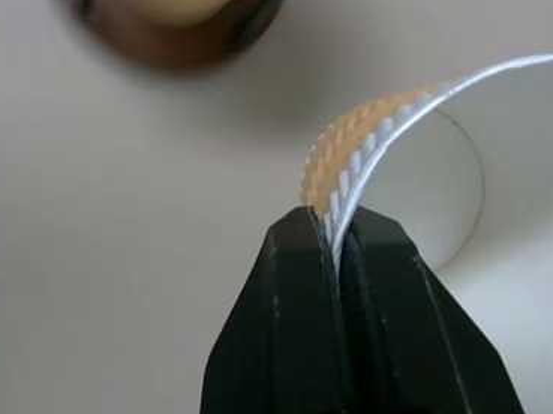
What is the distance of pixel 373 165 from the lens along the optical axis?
82 mm

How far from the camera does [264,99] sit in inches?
10.35

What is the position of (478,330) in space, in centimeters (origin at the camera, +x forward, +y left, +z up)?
(6.7, -2.3, -1.4)

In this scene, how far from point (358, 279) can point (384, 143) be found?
0.067 feet

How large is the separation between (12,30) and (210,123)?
90 millimetres

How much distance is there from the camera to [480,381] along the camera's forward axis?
63 mm

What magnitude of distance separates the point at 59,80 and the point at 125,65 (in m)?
0.028

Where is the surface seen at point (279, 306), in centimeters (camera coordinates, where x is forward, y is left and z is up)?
(6.8, 0.0, -1.1)

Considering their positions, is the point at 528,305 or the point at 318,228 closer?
the point at 318,228

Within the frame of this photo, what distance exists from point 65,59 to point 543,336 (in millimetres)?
203

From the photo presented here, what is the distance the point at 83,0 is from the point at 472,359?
0.225 meters

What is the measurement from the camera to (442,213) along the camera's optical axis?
163 millimetres

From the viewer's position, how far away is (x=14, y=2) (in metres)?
0.232

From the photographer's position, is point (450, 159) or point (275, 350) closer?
point (275, 350)

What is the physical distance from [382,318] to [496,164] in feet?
0.320

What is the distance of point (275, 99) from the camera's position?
0.264 m

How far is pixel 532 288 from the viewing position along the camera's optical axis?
0.140 meters

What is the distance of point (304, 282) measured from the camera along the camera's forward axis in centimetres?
7.1

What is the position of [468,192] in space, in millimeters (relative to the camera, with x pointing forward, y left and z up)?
(161, -52, 4)

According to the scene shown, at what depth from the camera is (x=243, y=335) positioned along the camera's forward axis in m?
0.068
